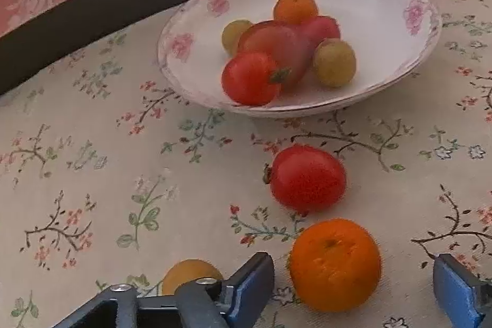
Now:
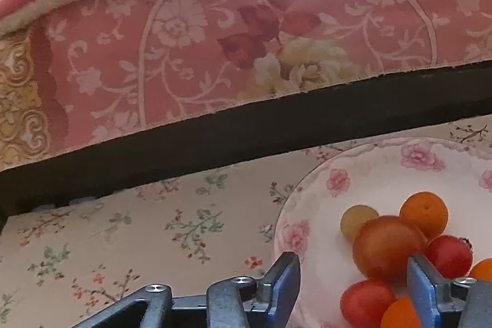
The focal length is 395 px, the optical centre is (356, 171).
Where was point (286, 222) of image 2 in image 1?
[170, 34]
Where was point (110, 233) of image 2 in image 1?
[27, 106]
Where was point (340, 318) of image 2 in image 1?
[219, 94]
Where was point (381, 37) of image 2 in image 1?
out of view
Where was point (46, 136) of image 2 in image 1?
out of view
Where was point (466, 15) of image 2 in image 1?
out of view
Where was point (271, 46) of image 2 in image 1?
out of view
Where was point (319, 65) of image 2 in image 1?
out of view
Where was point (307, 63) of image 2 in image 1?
out of view
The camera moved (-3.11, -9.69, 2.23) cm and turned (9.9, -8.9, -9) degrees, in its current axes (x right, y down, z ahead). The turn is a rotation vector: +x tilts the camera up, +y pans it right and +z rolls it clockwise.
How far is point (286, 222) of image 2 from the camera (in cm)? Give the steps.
Match in image 1: (170, 34)
Lens distortion: too large to triangulate
Depth ≈ 24.0 cm
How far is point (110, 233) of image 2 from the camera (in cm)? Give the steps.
Match in image 1: (27, 106)
Lens distortion: too large to triangulate
Depth ≈ 26.7 cm
